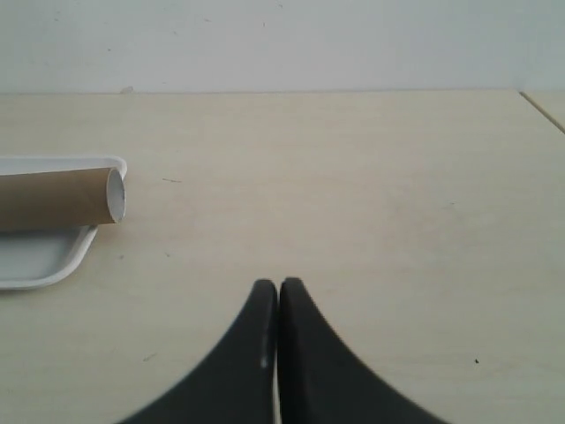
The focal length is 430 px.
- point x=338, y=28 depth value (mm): 630
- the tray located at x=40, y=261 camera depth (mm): 378
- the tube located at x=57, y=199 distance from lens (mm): 367
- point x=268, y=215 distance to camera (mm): 430
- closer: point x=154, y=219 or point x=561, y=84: point x=154, y=219
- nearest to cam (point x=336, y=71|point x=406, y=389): point x=406, y=389
